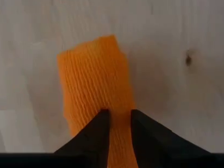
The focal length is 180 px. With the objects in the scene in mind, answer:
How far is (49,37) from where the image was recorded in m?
0.133

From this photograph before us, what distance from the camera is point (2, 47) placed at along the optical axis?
0.141 metres

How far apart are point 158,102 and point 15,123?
12.5cm

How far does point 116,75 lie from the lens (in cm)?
10.7

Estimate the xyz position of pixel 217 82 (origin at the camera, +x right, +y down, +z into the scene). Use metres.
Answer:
(0.070, -0.001, 0.120)

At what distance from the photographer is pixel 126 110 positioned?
4.24 inches

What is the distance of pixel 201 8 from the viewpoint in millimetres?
114

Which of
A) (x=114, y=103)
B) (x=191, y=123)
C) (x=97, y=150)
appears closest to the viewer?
(x=97, y=150)

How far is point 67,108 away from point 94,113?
1.9cm

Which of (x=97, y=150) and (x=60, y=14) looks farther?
(x=60, y=14)

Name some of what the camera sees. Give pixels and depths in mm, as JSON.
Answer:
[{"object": "bandage", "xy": [93, 70], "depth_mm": 105}]

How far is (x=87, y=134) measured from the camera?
71 mm

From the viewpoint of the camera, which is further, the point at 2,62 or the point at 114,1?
the point at 2,62

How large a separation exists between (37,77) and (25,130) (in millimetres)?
51

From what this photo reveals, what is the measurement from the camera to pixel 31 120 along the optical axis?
14.9cm

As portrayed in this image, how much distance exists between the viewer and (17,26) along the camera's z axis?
136 millimetres

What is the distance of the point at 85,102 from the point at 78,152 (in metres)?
0.050

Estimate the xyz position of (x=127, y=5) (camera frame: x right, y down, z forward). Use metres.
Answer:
(0.011, -0.053, 0.121)
